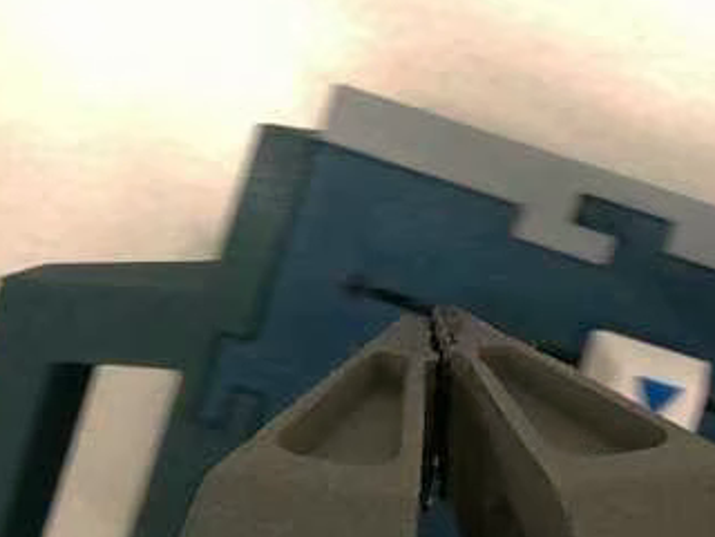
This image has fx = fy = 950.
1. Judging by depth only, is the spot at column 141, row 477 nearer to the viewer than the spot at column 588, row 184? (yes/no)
no
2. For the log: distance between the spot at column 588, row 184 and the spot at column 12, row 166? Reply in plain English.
The spot at column 588, row 184 and the spot at column 12, row 166 are 16.6cm apart.
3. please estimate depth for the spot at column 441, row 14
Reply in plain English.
The spot at column 441, row 14 lies at roughly 24.0cm from the camera.
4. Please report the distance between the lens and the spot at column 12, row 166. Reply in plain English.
From the look of it, the spot at column 12, row 166 is 25.7cm from the camera.
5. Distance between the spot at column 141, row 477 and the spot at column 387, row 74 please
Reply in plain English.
The 3D distance between the spot at column 141, row 477 and the spot at column 387, row 74 comes to 12.7cm.
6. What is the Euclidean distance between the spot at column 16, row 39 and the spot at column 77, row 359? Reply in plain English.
As the crow flies, the spot at column 16, row 39 to the spot at column 77, row 359 is 12.0cm.
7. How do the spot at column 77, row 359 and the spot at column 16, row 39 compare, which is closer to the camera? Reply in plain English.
Comparing the spot at column 77, row 359 and the spot at column 16, row 39, the smaller distance from the camera belongs to the spot at column 77, row 359.
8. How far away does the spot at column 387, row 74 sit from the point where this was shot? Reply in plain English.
The distance from the camera to the spot at column 387, row 74 is 24.4cm.
